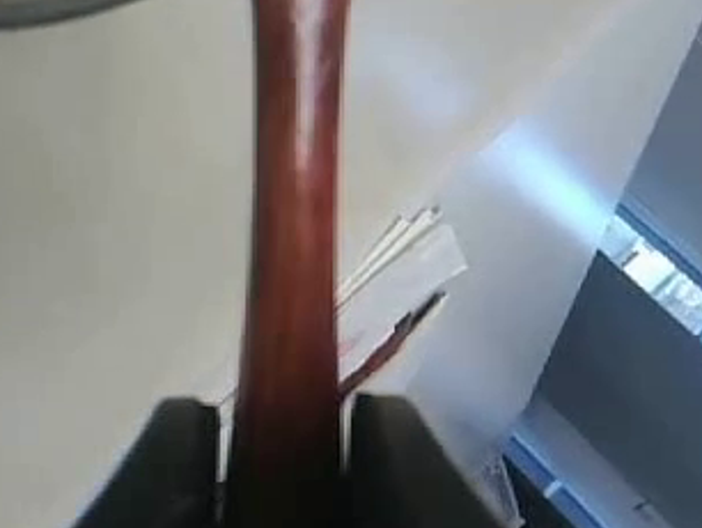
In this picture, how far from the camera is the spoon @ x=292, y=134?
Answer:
97 millimetres
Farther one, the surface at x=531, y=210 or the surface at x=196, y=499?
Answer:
the surface at x=531, y=210
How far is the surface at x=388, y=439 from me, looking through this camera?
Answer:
106 millimetres
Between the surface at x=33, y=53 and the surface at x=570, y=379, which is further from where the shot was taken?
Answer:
the surface at x=570, y=379
